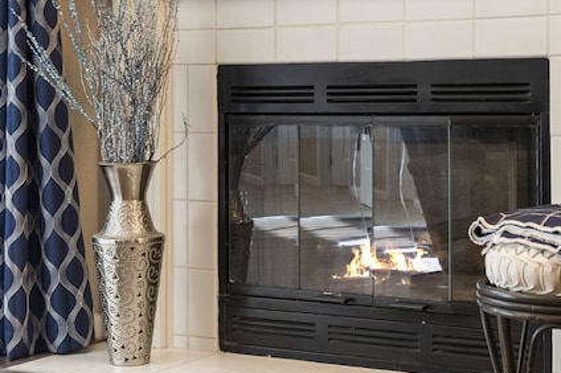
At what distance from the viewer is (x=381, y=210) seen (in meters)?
3.46

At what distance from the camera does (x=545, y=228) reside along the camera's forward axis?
2.52m

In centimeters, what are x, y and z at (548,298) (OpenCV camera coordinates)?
(59, 24, 249)

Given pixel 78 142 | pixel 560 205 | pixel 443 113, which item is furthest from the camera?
pixel 78 142

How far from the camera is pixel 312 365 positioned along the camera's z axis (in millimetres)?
3570

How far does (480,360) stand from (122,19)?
1497 millimetres

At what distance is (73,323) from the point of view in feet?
12.3

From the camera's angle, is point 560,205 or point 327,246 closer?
point 560,205

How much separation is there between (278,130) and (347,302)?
0.58 metres

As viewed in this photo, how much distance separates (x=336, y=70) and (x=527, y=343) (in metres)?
1.01

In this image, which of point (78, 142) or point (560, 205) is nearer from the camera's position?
point (560, 205)

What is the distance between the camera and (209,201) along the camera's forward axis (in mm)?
3766

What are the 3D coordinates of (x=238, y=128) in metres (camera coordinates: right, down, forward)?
(-0.13, -0.19, 3.72)

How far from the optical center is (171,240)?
151 inches

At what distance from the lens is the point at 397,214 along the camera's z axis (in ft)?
11.3

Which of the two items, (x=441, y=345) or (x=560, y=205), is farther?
(x=441, y=345)

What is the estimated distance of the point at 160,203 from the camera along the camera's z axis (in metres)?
3.81

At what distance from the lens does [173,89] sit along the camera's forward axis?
381 centimetres

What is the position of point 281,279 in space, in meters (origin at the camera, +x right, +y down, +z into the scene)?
(0.00, 0.30, 3.67)

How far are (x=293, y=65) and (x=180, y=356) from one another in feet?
3.29

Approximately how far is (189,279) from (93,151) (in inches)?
23.7

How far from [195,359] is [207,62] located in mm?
956

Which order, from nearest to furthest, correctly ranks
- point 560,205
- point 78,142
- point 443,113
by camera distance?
1. point 560,205
2. point 443,113
3. point 78,142
